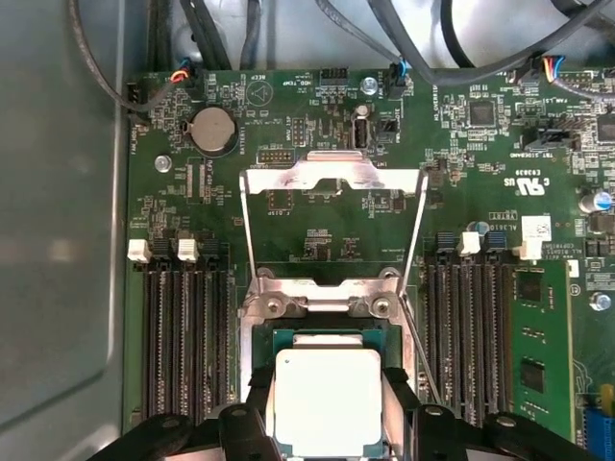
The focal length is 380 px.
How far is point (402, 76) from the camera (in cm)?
15.8
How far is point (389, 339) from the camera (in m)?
0.165
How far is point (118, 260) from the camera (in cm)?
16.6
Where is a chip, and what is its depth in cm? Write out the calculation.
Position in the image: (481, 109)
Opposite edges: (469, 113), (494, 113)
Span in the image = 494 - 469 = 25 px
Actual span: about 1.1 cm
Distance from the camera = focal length * actual span / span in the image = 380 * 1.1 / 25 = 16.7 cm
